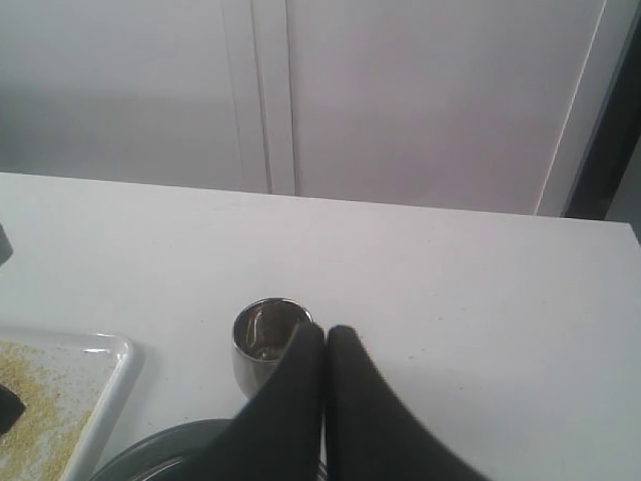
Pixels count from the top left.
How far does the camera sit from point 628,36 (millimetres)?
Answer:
903
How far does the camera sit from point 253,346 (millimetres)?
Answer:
483
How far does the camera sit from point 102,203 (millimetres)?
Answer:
730
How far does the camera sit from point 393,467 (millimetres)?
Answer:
67
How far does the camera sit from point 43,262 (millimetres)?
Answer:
640
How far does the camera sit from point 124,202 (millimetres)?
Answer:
731
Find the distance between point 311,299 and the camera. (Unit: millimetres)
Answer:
582
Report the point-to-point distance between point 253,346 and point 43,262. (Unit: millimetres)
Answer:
322
